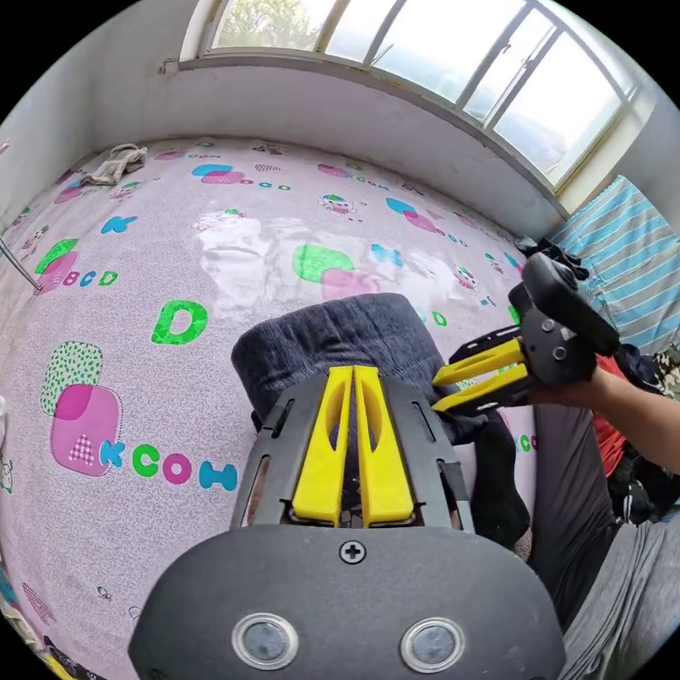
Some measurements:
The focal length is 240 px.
The spot at pixel (171, 492) lies at roughly 0.20 m from the camera.
Out of the spot at pixel (169, 209) and the spot at pixel (221, 395), the one further from the camera is the spot at pixel (169, 209).
In the depth comparison of the spot at pixel (298, 447) and the spot at pixel (451, 236), the closer one is the spot at pixel (298, 447).
Comparing how far the spot at pixel (256, 470) and the spot at pixel (400, 563) are from the camera, the nearer is the spot at pixel (400, 563).
